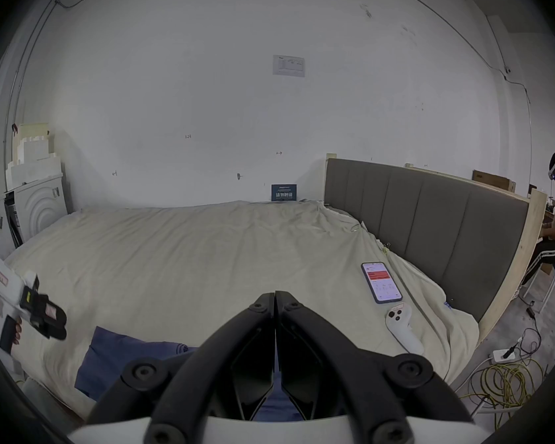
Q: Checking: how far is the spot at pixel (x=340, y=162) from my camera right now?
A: about 96.5 centimetres
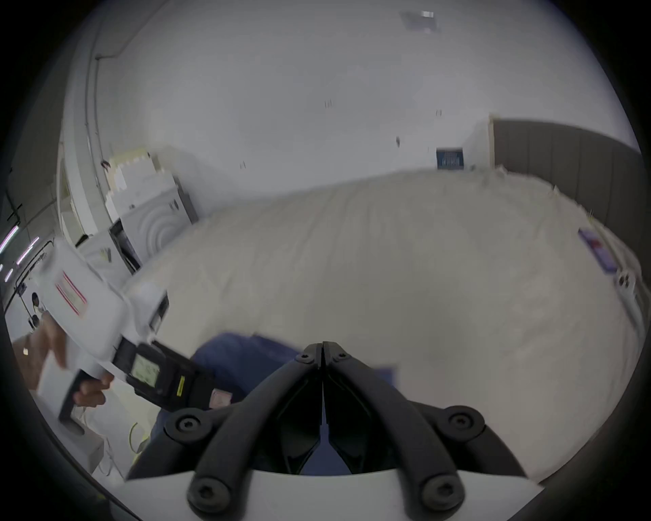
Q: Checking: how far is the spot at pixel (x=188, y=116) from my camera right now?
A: about 91.5 centimetres
